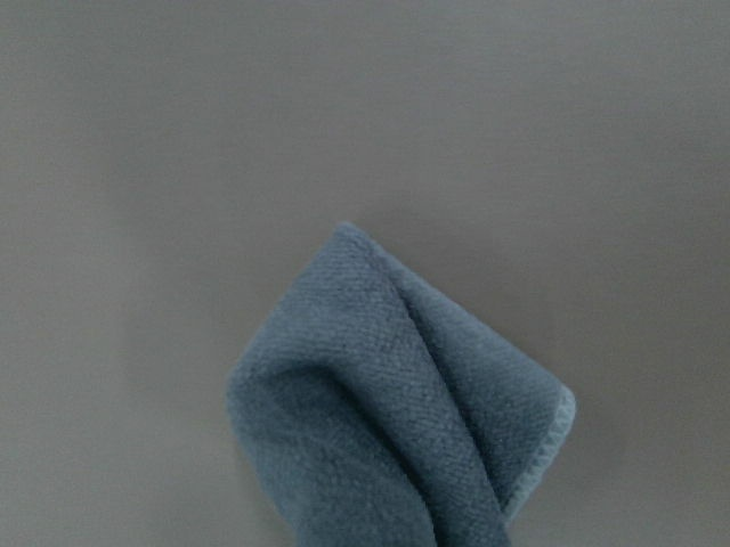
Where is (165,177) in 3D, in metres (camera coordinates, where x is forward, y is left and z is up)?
(0.172, 0.065, 0.031)

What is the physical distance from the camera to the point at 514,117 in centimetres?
16.1

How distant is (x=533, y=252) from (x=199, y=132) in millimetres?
113

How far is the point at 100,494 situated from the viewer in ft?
0.611

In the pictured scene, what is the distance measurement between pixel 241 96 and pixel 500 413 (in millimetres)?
126

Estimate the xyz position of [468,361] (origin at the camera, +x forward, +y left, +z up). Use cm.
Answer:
(15.8, -3.0, -2.7)

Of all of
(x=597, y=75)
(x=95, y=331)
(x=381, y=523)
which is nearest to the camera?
(x=381, y=523)

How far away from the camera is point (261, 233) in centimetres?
17.1

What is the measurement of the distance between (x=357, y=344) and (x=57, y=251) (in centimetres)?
11.0

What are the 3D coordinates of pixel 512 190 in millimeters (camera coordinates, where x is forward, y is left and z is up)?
(164, -45, 25)

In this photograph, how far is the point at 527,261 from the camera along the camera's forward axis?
0.544 feet

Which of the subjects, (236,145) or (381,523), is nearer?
(381,523)

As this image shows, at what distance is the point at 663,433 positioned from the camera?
16.8 centimetres

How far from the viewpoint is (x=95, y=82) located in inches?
6.70

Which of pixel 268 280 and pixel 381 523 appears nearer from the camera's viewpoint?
pixel 381 523

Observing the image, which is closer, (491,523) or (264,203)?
(491,523)

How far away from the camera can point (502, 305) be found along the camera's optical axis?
168mm

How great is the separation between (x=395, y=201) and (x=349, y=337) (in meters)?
0.047

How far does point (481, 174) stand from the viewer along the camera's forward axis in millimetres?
164

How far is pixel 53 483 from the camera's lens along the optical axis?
18.7 centimetres

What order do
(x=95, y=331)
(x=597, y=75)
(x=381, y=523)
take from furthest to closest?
1. (x=95, y=331)
2. (x=597, y=75)
3. (x=381, y=523)

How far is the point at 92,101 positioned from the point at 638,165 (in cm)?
17.3

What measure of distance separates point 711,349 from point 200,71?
0.183 metres
